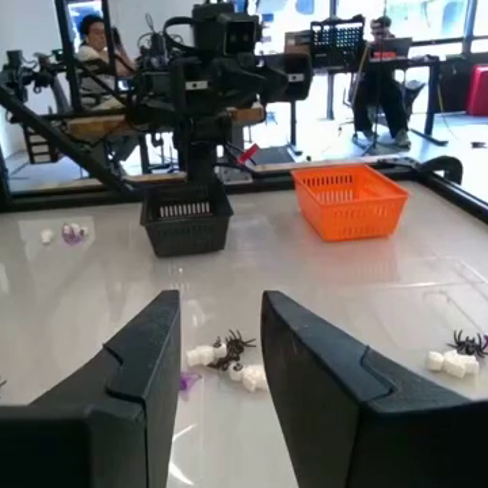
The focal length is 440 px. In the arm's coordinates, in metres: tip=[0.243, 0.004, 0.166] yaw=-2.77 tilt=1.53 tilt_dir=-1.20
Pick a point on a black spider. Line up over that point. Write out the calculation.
Black spider: pixel (469, 346)
Spot straight below the gripper: below the picture
Gap right in the picture ≈ 0.201 m
Gap up in the picture ≈ 0.200 m
Picture right, in the arm's axes = (cos(yaw), sin(yaw)) = (cos(-2.77), sin(-2.77)) = (-0.932, -0.363)
Picture up, in the arm's axes = (-sin(yaw), cos(yaw)) = (0.363, -0.932)
Move = gap right × picture right + gap up × picture up = 0.201 × (-0.932, -0.363) + 0.200 × (0.363, -0.932) = (-0.115, -0.259) m
Target = tip + move = (0.243, 0.004) + (-0.115, -0.259) = (0.128, -0.255) m
Distance to move = √((-0.115)² + (-0.259)²) = 0.283 m
Lined up before the move (within 0.02 m)? 0.283 ≥ 0.02, so no
